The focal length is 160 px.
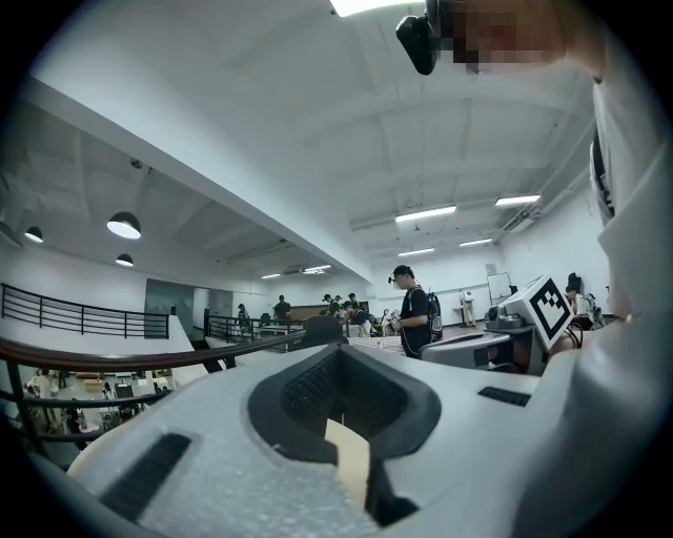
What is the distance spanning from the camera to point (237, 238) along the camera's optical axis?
479.5 cm

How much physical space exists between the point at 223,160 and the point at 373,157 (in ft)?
8.303

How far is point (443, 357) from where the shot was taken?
0.147 m

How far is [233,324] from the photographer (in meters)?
5.014

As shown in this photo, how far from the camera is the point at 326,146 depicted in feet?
7.624

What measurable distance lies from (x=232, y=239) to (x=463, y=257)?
892.6 cm

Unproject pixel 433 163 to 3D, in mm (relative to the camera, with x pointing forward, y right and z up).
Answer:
(2578, 1945, 2123)

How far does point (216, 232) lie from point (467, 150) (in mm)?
6894

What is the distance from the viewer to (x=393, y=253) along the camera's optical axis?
6.308 m

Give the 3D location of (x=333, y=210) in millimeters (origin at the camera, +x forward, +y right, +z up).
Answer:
(3502, -86, 1313)

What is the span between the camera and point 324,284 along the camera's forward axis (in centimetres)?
614.7

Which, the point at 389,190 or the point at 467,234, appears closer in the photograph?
the point at 389,190

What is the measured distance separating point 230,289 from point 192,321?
2.068 m

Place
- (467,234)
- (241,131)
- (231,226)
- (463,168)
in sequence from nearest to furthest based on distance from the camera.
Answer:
(241,131) < (463,168) < (231,226) < (467,234)

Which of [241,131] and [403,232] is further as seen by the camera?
[403,232]

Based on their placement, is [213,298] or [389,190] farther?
[213,298]

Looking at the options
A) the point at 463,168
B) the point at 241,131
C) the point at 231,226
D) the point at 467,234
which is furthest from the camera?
the point at 467,234

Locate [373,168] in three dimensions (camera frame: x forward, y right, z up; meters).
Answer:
(2.822, 0.722, 1.987)

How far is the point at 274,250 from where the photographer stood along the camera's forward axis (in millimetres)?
5573

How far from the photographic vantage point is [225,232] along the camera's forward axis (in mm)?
4391

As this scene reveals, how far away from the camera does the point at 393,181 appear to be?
3137mm

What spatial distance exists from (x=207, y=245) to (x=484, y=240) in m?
10.738

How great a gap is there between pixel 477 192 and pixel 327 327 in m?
5.014
